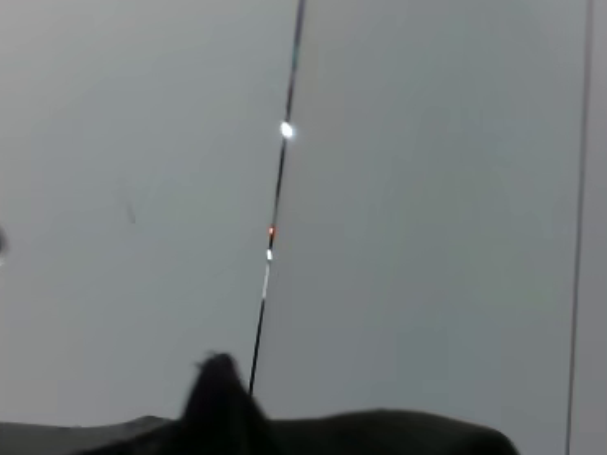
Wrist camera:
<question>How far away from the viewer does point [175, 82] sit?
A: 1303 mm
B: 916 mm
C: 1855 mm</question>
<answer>B</answer>
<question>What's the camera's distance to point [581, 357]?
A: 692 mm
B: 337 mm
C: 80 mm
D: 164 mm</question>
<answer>A</answer>
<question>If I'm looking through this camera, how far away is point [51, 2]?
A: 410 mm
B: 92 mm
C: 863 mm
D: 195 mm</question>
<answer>C</answer>
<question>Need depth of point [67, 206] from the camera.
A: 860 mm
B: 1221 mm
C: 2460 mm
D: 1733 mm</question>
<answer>A</answer>
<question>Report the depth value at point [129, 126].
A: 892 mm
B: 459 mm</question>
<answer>A</answer>
